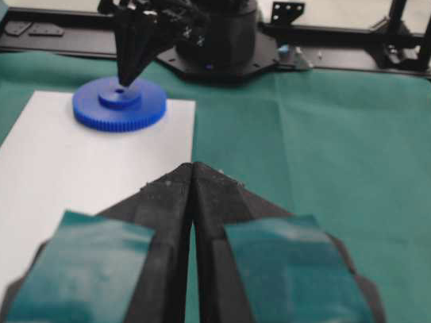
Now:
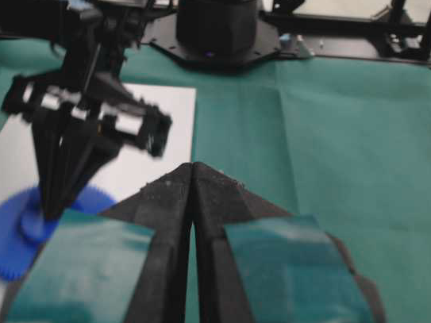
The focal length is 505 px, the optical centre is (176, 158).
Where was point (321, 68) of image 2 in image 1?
[319, 80]
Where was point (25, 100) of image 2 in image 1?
moved
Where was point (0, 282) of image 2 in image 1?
hidden
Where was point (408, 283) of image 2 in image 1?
[407, 296]
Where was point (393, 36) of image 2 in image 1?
[391, 47]
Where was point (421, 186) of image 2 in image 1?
[419, 197]
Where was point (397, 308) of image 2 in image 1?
[396, 321]
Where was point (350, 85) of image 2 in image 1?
[349, 96]
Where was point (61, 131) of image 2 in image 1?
moved
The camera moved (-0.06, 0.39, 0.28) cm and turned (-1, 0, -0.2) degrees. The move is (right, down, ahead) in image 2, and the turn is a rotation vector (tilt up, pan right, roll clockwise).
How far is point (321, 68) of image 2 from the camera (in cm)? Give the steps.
Same point in image 1: (319, 80)
Lens distortion: small
Corrected for the turn = (319, 80) rotated by (1, 0, 0.2) degrees = (320, 71)
Disparity in y = 71 - 68 = 3 px, too small to triangulate
Depth ≈ 66.6 cm
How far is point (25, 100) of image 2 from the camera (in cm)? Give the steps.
Same point in image 1: it moved, so can't triangulate
Depth ≈ 38.4 cm
